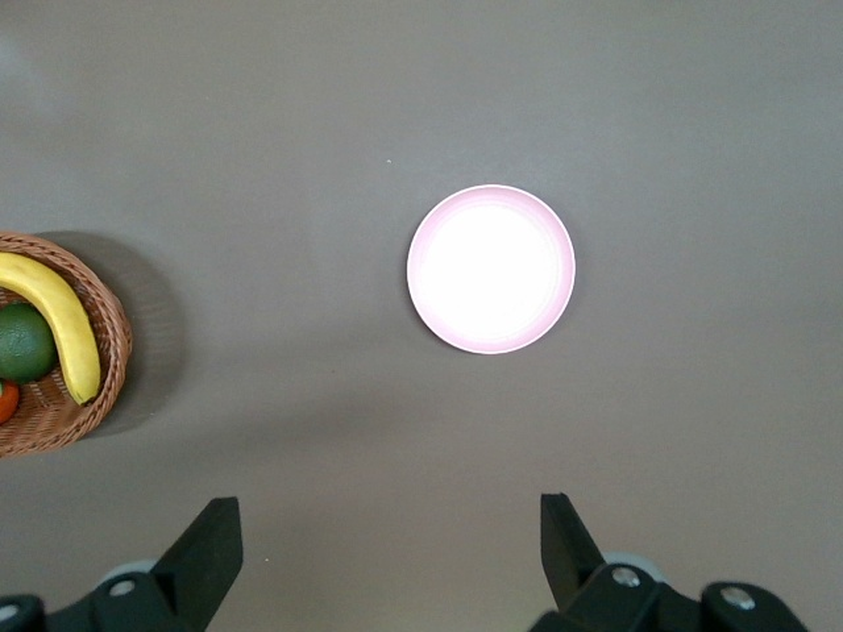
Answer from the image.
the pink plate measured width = 20.1 cm
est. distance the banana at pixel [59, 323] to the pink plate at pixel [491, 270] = 48.8 cm
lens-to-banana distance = 55.2 cm
